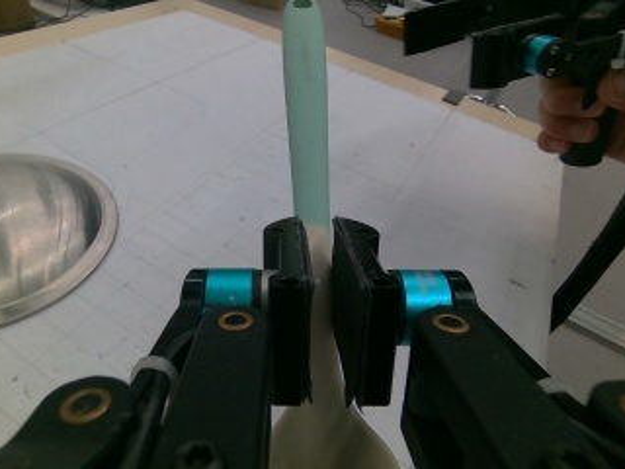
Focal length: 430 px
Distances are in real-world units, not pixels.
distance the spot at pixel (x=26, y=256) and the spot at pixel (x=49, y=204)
4.3 centimeters

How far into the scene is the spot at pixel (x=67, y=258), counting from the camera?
22.4 centimeters

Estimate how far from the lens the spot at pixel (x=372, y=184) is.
34.5 centimeters

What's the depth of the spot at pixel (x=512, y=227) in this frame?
34.2 centimeters

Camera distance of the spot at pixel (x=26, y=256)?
21.7 centimeters

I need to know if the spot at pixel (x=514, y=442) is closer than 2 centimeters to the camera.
no

